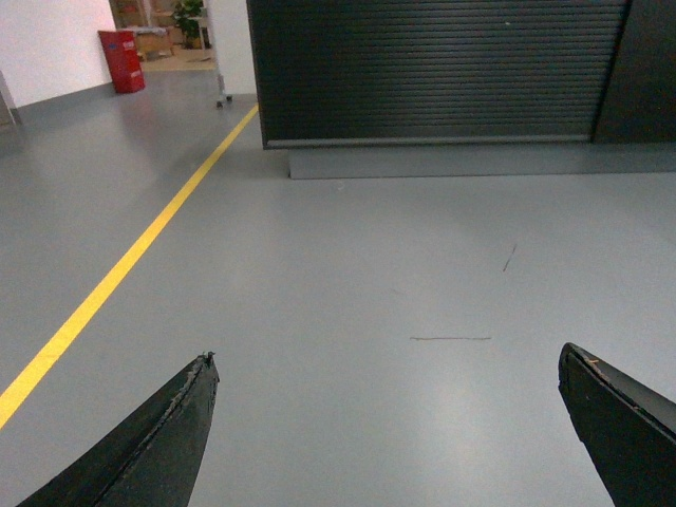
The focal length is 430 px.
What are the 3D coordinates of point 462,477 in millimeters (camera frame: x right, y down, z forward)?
(183, 348, 680)

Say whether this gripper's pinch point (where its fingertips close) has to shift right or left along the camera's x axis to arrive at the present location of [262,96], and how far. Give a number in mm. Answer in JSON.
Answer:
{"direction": "left", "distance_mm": 326}

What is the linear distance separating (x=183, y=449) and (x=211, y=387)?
0.055ft

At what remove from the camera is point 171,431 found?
0.256 feet

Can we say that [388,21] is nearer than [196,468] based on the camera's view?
No

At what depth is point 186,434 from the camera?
83 millimetres

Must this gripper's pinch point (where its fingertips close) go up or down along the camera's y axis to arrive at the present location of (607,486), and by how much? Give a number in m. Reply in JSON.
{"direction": "down", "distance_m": 0.022}

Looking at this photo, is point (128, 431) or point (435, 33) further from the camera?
point (435, 33)

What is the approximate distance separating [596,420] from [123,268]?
4.335 ft

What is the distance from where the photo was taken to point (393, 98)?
1587mm

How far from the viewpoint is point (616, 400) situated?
8.0 cm

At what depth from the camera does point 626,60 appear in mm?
1528

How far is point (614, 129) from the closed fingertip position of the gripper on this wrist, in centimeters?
193.6

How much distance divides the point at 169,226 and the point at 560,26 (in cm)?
152.7

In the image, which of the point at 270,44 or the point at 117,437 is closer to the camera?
the point at 117,437

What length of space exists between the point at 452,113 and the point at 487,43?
0.847 feet

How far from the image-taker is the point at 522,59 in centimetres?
153.0

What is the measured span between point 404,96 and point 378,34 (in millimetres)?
230

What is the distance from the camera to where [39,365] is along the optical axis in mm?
893

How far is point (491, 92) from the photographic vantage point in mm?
1582

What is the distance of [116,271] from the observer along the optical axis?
1.199m

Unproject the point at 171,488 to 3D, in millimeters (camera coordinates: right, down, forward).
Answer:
(-33, 43, 79)

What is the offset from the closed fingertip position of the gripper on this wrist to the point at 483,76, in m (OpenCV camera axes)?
(0.487, -0.707, 1.455)

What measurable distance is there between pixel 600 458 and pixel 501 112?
68.17 inches

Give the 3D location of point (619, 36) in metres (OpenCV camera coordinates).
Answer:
(0.961, -0.804, 1.498)
